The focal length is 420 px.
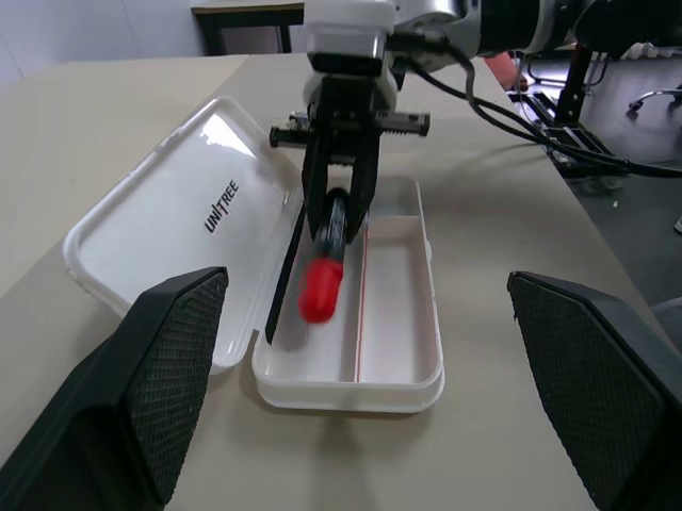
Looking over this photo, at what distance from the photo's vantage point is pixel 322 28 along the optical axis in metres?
0.215

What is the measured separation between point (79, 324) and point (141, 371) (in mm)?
208

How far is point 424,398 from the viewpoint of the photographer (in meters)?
0.175

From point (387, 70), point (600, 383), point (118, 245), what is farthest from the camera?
point (387, 70)

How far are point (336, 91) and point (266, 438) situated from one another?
19.0 centimetres

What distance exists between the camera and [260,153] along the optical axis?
0.999 feet

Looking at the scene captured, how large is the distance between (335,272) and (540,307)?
0.145 meters

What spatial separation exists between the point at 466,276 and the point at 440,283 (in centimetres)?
1.7

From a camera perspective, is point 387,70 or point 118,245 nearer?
point 118,245

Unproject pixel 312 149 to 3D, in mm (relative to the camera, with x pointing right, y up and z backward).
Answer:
(-17, 66, -256)

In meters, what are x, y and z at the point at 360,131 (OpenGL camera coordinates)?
(0.013, 0.077, -0.256)

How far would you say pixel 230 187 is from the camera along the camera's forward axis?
0.266 meters

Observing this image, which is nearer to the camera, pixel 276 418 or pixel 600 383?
pixel 600 383

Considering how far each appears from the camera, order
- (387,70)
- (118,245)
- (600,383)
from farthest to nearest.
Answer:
1. (387,70)
2. (118,245)
3. (600,383)

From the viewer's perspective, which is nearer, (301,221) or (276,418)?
(276,418)

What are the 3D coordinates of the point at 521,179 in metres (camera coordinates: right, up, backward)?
(0.147, 0.063, -0.335)

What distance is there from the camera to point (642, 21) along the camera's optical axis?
29.7 cm

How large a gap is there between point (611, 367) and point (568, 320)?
1.3cm

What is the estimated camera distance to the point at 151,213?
0.202 m

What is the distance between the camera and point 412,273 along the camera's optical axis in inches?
9.91

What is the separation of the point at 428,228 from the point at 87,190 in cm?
29.1

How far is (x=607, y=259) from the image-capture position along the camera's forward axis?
0.256 m

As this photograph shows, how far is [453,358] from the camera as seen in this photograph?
0.669ft
